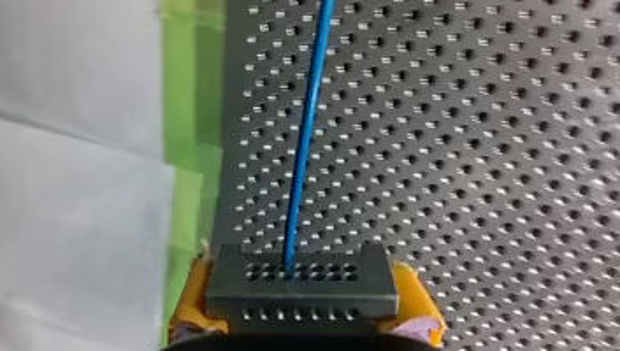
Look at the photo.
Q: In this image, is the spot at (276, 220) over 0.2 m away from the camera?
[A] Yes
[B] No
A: A
